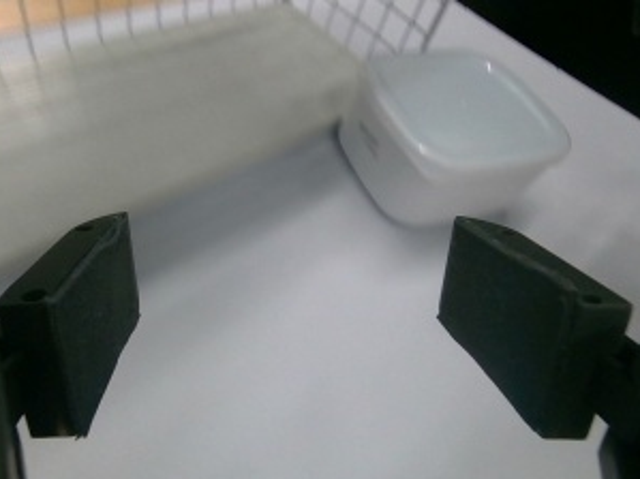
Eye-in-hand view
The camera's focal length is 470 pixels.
For the white square container at x=452, y=129 to come early in a sideways sweep across the picture, which side should the sweep start on, left or right?
=> Right
Would turning the camera to the left make the white square container at x=452, y=129 drift toward the edge of the frame?
=> Yes
